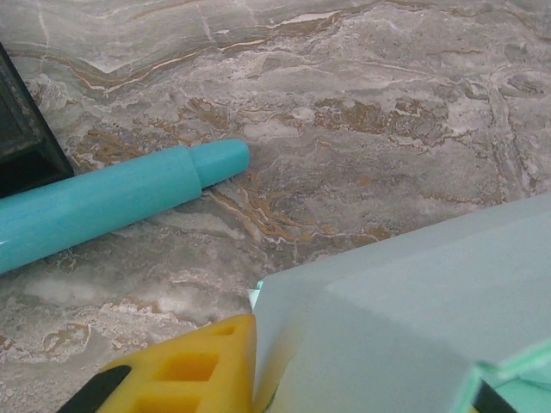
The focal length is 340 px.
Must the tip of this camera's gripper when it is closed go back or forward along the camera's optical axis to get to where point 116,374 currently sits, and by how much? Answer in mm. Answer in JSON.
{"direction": "back", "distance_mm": 32}

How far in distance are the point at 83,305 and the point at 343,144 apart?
0.632 feet

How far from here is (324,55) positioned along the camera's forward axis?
0.269 m

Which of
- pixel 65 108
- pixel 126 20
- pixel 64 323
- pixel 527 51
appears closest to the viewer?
pixel 64 323

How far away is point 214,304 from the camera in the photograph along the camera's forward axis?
0.635 ft

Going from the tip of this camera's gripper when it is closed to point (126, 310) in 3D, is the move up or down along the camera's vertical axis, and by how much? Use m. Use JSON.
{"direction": "down", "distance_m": 0.021}

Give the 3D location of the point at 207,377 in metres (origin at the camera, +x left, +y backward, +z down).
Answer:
(0.015, -0.070, 0.036)

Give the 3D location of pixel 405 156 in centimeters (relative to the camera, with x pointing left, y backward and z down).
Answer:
(-9.6, -25.7, -3.9)

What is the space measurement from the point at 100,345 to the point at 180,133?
13.2 cm

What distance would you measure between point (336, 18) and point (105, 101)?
0.198 m

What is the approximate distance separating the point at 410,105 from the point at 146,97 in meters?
0.202

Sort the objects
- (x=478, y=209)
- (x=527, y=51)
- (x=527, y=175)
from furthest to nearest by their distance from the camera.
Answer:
(x=527, y=51)
(x=527, y=175)
(x=478, y=209)

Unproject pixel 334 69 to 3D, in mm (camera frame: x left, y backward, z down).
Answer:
(-43, -267, -109)

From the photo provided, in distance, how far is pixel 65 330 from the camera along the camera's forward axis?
0.172 meters

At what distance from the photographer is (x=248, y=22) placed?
262 mm

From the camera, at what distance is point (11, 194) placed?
0.557 feet

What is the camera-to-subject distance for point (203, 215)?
0.208 m

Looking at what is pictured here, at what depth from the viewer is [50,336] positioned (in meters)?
0.170

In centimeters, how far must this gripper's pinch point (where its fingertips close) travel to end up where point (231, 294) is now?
11.0

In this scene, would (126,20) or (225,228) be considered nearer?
(225,228)

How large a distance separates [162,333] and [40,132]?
118 millimetres

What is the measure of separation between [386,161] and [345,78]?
7.5cm

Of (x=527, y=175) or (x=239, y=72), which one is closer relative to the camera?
(x=239, y=72)

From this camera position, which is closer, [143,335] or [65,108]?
[143,335]

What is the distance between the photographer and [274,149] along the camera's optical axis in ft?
0.765

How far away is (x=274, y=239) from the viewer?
0.213m

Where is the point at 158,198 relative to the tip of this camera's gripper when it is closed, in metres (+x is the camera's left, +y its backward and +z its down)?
(0.066, -0.088, -0.040)
